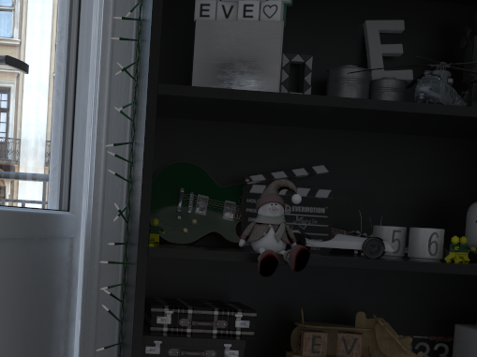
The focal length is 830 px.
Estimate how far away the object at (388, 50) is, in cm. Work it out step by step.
Edge pixels: (384, 19), (391, 78)
Actual size ≈ 13.2 cm
Size in pixels = √((391 − 384)² + (78 − 19)²) = 59 px
Depth = focal length × actual size / size in pixels = 830 × 13.2 / 59 = 185.7 cm
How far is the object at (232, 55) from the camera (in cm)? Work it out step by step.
Edge pixels: (193, 55), (281, 55)
Actual size ≈ 17.5 cm
Size in pixels = 281 − 193 = 88 px
Depth = focal length × actual size / size in pixels = 830 × 17.5 / 88 = 165.1 cm
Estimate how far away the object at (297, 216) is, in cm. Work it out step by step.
Edge pixels: (240, 203), (332, 203)
Actual size ≈ 20.1 cm
Size in pixels = 332 − 240 = 92 px
Depth = focal length × actual size / size in pixels = 830 × 20.1 / 92 = 181.3 cm
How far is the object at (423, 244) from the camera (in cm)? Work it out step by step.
Edge pixels: (408, 243), (443, 243)
Actual size ≈ 7.2 cm
Size in pixels = 443 − 408 = 35 px
Depth = focal length × actual size / size in pixels = 830 × 7.2 / 35 = 170.7 cm
